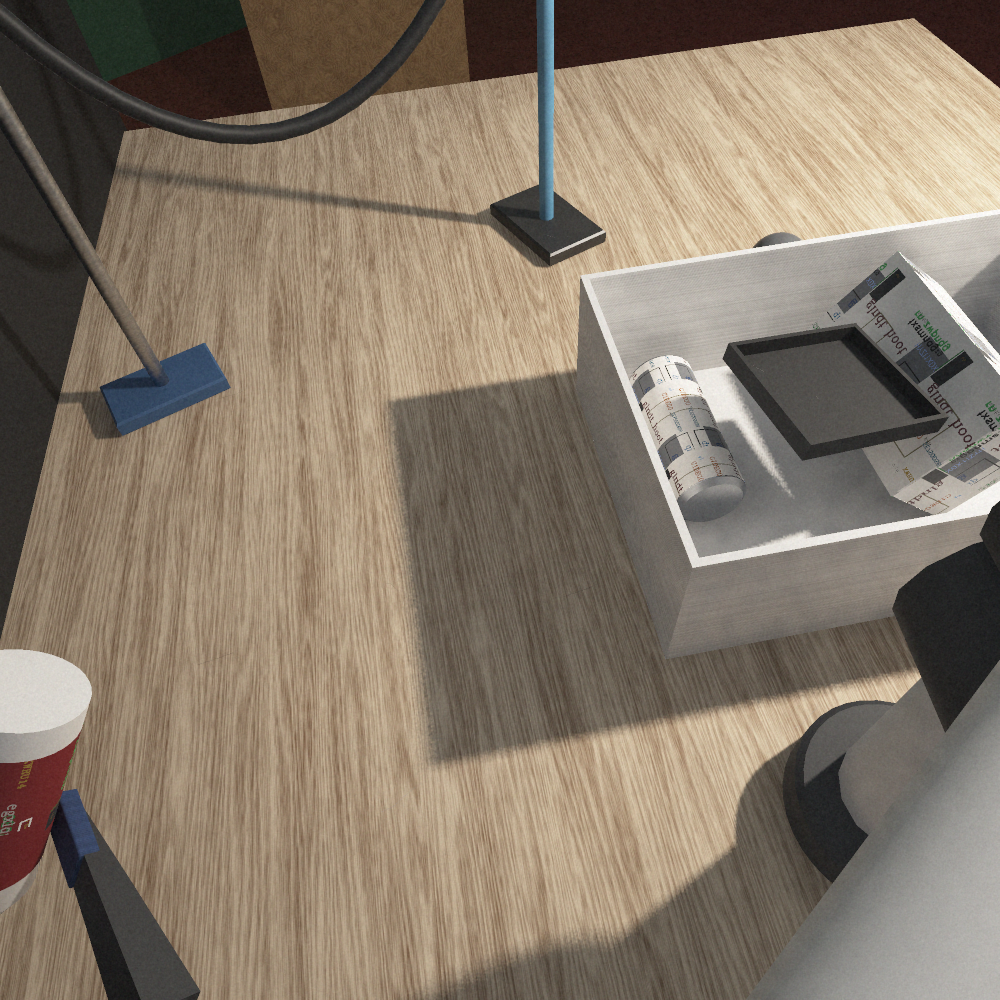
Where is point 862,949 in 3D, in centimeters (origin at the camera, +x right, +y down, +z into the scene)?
(9.3, 11.6, 19.1)

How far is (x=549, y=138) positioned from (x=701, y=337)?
0.256 metres

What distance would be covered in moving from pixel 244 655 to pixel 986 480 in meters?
0.533

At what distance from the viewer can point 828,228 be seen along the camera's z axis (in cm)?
77.0

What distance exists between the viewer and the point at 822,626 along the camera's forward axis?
0.504m

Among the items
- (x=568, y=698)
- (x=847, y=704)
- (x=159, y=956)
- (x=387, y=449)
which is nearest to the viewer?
(x=159, y=956)

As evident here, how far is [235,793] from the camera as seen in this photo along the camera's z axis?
466 mm

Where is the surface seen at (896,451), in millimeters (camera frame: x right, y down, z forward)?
(277, -34, 519)

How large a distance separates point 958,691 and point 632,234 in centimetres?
61.5

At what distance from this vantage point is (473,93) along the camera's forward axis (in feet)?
3.222

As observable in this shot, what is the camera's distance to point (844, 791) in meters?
0.408

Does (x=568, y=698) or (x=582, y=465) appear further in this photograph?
(x=582, y=465)

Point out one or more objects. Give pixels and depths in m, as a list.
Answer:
- can [687, 439]: 0.543 m
- tray [832, 390]: 0.514 m

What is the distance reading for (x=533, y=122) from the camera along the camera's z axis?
0.929 metres

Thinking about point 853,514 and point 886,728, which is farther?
point 853,514

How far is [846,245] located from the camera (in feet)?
1.878

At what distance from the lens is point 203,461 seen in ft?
2.065

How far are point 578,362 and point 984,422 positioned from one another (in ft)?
0.961
